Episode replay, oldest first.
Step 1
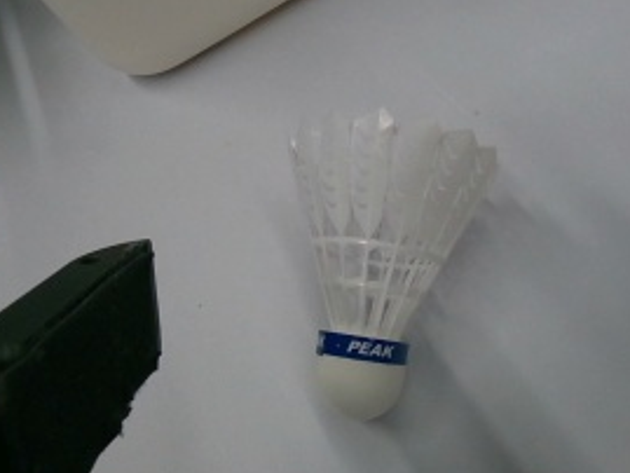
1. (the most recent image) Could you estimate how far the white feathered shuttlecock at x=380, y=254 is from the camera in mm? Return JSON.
{"estimate_mm": 133}
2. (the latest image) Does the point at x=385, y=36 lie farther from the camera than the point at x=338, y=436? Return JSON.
{"estimate": true}
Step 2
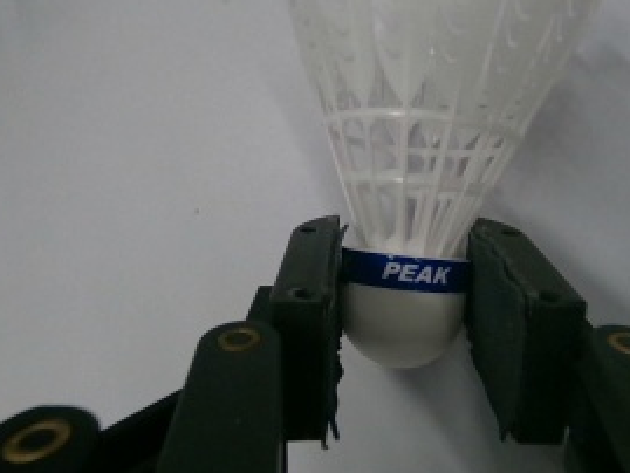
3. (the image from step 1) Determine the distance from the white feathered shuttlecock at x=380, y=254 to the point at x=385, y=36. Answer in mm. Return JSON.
{"estimate_mm": 131}
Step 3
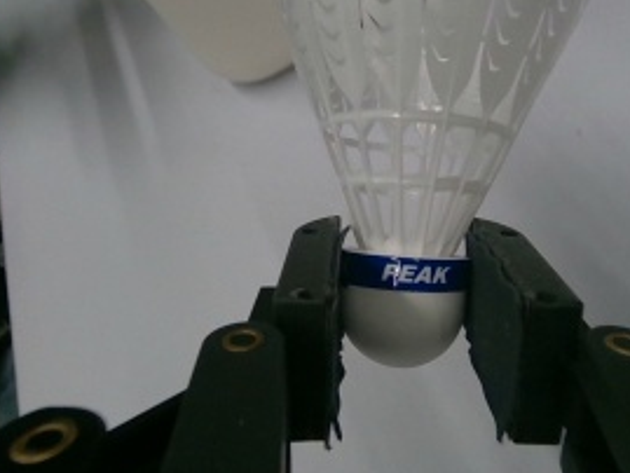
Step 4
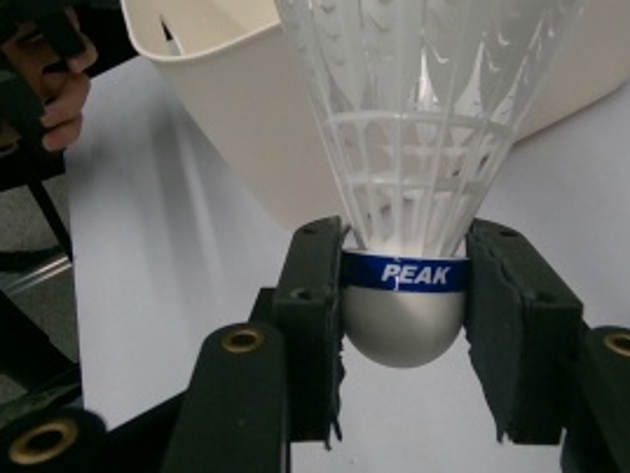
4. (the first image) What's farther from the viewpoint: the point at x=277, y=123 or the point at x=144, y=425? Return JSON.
{"estimate": "point at x=277, y=123"}
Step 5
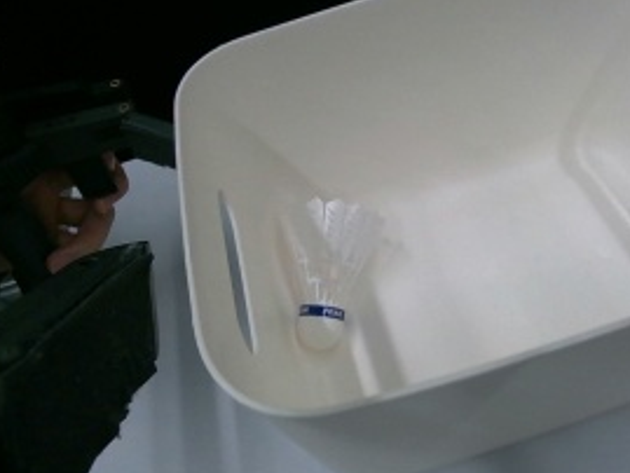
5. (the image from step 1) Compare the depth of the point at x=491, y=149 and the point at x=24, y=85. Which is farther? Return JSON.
{"estimate": "point at x=24, y=85"}
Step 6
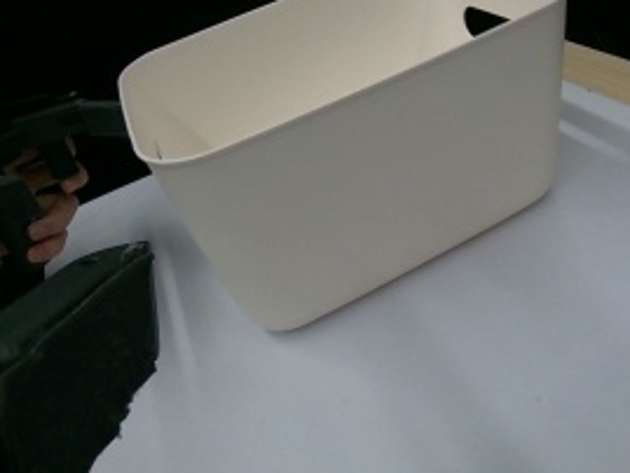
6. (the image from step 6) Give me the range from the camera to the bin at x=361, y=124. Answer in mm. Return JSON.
{"estimate_mm": 250}
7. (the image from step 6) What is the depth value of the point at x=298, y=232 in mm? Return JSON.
{"estimate_mm": 277}
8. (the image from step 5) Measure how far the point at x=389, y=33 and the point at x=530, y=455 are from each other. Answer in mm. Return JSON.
{"estimate_mm": 222}
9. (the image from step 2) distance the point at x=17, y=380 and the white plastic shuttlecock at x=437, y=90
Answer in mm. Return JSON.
{"estimate_mm": 147}
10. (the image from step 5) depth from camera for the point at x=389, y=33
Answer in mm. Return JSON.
{"estimate_mm": 255}
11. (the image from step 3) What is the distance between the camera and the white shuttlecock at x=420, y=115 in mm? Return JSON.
{"estimate_mm": 68}
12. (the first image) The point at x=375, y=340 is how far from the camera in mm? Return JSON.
{"estimate_mm": 134}
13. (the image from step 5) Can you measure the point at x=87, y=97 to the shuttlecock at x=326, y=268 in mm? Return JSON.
{"estimate_mm": 154}
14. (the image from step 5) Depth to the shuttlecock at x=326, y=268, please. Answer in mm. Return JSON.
{"estimate_mm": 305}
